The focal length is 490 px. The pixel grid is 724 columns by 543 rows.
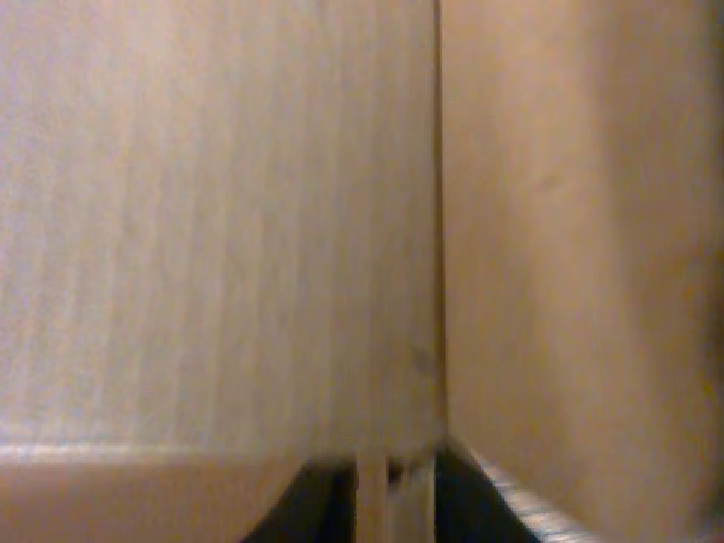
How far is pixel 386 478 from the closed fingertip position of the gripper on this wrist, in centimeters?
6.4

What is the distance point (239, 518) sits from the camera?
16.2cm

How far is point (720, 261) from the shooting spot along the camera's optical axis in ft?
0.436

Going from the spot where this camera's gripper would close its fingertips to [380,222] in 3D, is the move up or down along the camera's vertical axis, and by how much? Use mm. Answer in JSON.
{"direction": "up", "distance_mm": 48}

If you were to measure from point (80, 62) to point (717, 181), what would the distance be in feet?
0.590

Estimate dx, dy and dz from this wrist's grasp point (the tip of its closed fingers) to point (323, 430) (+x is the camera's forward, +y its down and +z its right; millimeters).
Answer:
(58, 15, -18)

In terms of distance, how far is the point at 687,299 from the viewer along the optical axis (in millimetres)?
136

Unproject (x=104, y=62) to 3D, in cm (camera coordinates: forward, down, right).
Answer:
(13.9, -5.7, -7.0)

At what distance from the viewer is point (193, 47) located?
136 millimetres

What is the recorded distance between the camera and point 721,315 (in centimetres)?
13.6

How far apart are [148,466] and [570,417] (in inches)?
5.24

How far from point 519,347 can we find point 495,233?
1.38 inches

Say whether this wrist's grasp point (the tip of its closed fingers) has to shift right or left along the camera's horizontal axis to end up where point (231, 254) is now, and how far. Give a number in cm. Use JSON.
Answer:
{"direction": "left", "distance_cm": 4.4}

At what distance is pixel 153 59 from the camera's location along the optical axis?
13.7 centimetres

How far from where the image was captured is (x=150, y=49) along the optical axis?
13.7 centimetres

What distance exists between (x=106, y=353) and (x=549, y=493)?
144mm

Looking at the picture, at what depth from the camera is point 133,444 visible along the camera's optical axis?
159 millimetres

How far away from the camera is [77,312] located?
153mm

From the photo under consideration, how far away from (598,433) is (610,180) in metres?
0.077

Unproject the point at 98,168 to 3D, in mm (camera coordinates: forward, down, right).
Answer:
(145, -29, -74)

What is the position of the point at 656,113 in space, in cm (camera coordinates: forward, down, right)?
(12.8, -4.4, 8.1)

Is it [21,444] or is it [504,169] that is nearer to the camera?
[504,169]

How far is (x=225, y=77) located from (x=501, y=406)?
12.3 cm

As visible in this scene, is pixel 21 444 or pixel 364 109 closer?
pixel 364 109
